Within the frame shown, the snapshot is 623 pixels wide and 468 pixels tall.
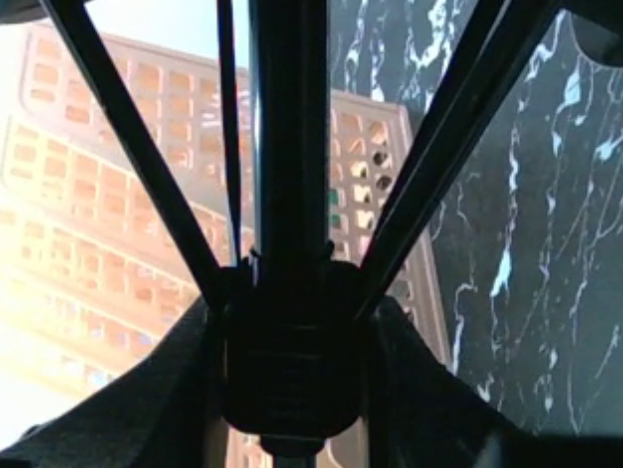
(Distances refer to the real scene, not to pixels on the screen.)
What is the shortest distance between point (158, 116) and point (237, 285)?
1.407 feet

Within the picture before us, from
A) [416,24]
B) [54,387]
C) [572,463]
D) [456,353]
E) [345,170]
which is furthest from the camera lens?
[54,387]

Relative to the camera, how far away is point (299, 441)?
0.135m

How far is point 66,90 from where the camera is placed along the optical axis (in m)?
0.527

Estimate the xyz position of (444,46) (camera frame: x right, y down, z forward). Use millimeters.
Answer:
(93, -131, 597)

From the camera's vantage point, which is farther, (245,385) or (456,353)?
(456,353)

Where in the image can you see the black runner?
(291, 371)

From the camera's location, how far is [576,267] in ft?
1.426

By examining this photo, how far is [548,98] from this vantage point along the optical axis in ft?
1.568

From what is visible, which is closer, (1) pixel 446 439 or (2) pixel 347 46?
(1) pixel 446 439

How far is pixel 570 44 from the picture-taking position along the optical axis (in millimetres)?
468

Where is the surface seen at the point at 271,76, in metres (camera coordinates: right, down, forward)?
(-0.005, -0.021, 0.113)

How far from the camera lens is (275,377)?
13.0cm

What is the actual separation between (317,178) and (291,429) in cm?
4.0

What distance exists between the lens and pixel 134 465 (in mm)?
77

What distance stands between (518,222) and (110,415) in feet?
1.373

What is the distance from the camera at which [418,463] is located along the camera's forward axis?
0.078 m

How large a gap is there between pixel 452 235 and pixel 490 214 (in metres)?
0.043
